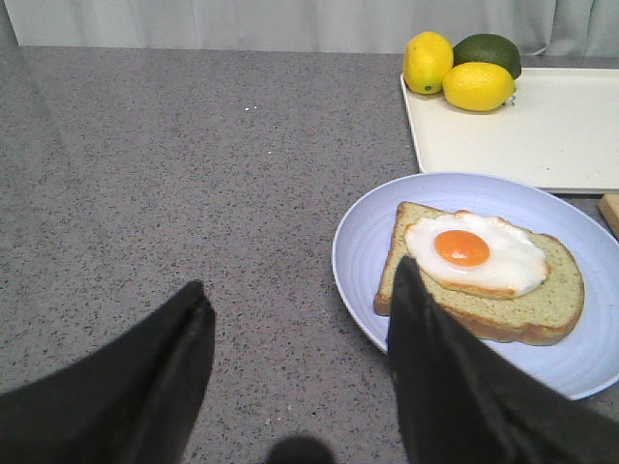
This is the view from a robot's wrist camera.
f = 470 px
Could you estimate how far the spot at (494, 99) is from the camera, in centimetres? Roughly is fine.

56 cm

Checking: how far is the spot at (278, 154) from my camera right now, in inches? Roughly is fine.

20 in

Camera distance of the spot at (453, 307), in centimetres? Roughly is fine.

33 cm

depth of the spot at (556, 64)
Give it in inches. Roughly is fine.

27 in

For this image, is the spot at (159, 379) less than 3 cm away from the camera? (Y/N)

N

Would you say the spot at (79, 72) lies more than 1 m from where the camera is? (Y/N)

N

